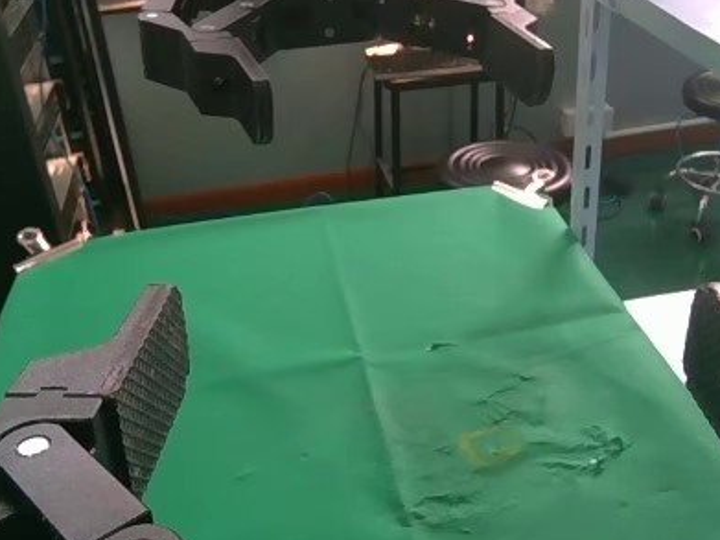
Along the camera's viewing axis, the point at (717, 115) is 208.8 cm out.
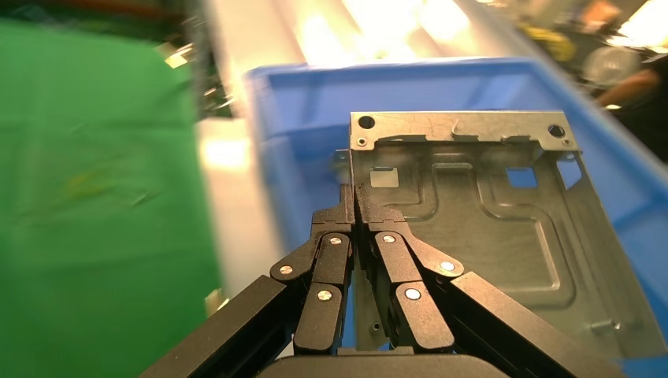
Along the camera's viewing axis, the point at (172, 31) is 214.9 cm out.
